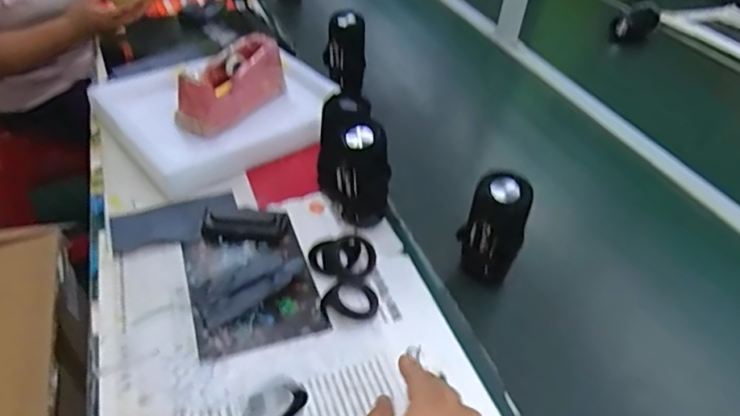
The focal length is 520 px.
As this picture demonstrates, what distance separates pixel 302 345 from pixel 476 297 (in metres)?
0.24

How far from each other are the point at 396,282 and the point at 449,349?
4.34 inches

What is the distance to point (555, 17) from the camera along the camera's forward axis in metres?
2.03

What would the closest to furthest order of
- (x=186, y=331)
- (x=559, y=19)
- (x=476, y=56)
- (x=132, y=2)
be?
1. (x=186, y=331)
2. (x=132, y=2)
3. (x=476, y=56)
4. (x=559, y=19)

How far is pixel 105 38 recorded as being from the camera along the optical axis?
113.2 cm

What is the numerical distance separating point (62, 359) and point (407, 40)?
998mm

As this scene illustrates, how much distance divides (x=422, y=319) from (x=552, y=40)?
5.913 feet

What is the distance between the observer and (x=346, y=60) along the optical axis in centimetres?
98.4

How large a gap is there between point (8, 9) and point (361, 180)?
2.964ft

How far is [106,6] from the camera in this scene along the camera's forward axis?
1.12m

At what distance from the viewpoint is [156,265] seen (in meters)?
0.64

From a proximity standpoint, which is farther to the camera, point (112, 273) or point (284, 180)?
point (284, 180)

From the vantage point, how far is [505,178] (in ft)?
2.01

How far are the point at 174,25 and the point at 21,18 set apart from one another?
1.089ft

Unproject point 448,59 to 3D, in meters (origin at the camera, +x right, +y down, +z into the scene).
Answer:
(0.184, -0.348, 1.228)

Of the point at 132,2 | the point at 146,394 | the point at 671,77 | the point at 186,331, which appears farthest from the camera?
the point at 671,77

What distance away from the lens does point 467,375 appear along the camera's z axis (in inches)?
21.83

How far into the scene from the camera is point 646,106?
138.8cm

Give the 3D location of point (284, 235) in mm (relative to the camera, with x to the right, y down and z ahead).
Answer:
(-114, 36, 704)

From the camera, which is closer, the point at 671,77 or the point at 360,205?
the point at 360,205

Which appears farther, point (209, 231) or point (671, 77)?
point (671, 77)

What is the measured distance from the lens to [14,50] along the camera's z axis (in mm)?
1035

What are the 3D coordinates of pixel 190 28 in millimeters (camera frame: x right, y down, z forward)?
(-396, -396, 1158)
